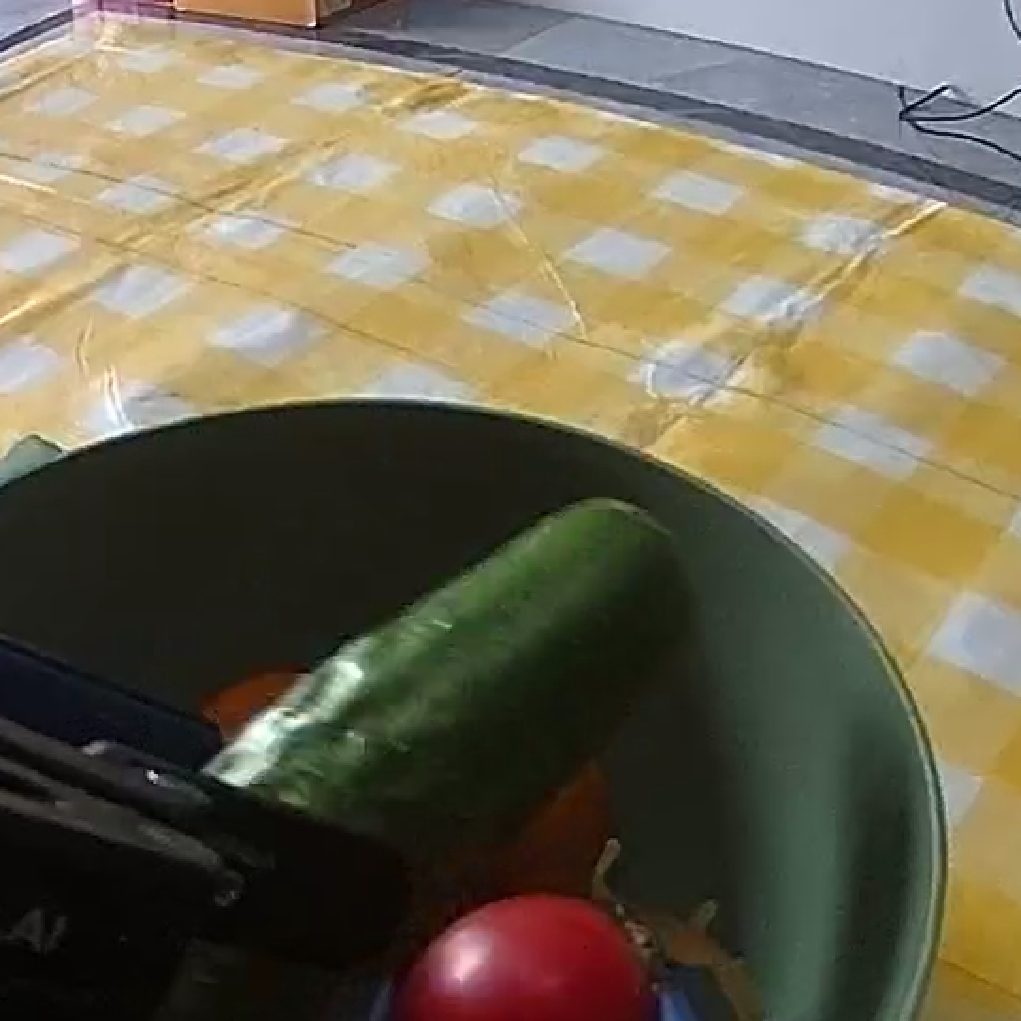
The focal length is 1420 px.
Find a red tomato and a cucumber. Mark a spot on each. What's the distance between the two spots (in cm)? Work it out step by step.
Red tomato: pixel (524, 1016), depth ≈ 13.3 cm
Cucumber: pixel (439, 728), depth ≈ 18.2 cm
Gap in the image plane ≈ 2.8 cm
Depth gap = 18.2 − 13.3 = 4.9 cm
Distance = √(gap in the image plane² + depth gap²) = √(2.8² + 4.9²) = 5.6 cm
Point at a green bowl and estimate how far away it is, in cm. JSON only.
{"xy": [189, 558], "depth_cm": 27.9}
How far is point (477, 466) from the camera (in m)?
0.272
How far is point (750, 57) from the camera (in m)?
1.697
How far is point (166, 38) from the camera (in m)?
0.678
